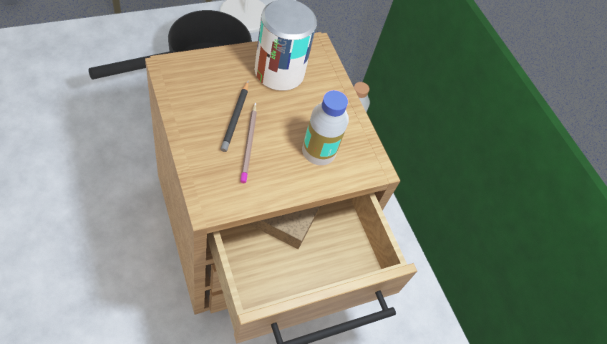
Report the depth value at the pencil @ (248, 145). In cm, please.
~73.7 centimetres
I'd like to know the distance between the pen @ (234, 119) and the surface at (285, 26). In cm, please.
~14.1 centimetres
Does the pen @ (234, 119) lie farther from the camera than the surface at (203, 0)?
No
Along the viewing direction, how far away is the bottle @ (326, 129) (cm)?
~68.3 centimetres
Is the surface at (440, 299) nearer the camera than the can @ (284, 44), or is it the reverse?
The can @ (284, 44)
Which has the lower depth value, the surface at (285, 26) or the surface at (499, 122)?
The surface at (285, 26)
distance camera the surface at (333, 158)
In cm, please.
~75.3 centimetres
